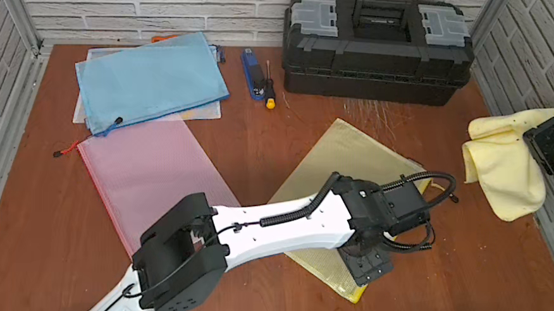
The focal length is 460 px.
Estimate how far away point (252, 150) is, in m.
1.02
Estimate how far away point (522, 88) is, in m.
1.06
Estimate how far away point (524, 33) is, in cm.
105.2
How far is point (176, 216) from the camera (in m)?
0.53
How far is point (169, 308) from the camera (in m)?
0.50
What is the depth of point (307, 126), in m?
1.07
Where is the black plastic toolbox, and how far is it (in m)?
(386, 48), 0.998 m
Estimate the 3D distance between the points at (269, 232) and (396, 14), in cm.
69.5
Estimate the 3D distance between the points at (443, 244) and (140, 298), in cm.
63.5
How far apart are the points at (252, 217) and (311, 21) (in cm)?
60.7
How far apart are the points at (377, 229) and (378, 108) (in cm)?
57.9
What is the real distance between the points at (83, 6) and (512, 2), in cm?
106.1
